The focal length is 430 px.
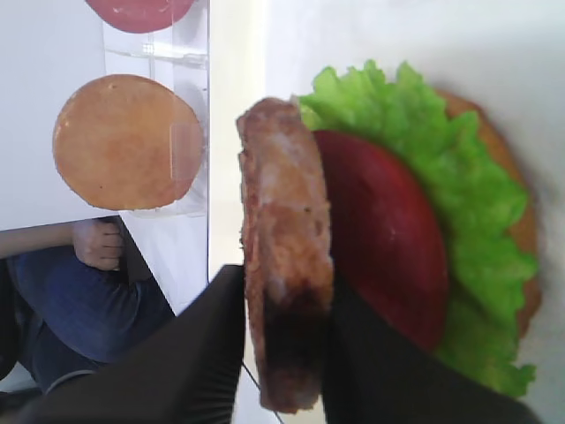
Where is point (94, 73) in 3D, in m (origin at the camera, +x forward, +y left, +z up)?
(0.684, 0.299, 0.197)

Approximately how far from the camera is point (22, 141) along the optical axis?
0.654m

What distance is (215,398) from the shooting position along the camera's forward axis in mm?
78

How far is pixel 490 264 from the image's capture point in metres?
0.102

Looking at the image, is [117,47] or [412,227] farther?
[117,47]

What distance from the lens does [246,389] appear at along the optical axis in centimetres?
29.9

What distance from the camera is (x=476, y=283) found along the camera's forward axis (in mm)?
105

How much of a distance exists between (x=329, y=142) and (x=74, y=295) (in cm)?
73.4

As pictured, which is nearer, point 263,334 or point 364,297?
point 263,334

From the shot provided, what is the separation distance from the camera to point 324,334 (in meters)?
0.096

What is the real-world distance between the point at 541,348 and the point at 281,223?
80mm

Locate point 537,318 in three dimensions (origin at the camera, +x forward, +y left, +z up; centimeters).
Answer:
(11.4, -6.6, -3.1)

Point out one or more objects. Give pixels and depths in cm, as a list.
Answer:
- tomato slice (388, 239): 11.3 cm

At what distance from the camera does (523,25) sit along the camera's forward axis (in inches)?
4.23

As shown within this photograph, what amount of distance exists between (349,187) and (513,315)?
51 millimetres

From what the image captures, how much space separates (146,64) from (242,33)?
0.851 ft

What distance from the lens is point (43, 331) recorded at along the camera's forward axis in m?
0.974

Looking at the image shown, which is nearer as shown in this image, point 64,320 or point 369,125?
point 369,125
